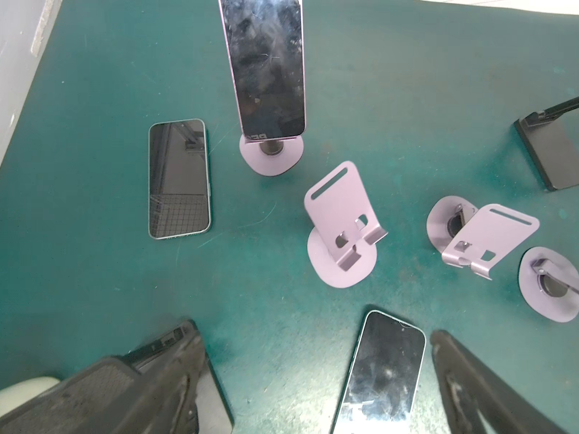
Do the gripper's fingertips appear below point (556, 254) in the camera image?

Yes.

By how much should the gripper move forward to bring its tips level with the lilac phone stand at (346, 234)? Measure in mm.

Approximately 139 mm.

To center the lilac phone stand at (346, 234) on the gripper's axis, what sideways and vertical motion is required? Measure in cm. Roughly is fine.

Right: 3 cm / down: 4 cm.

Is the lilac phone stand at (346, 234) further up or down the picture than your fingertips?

Up.

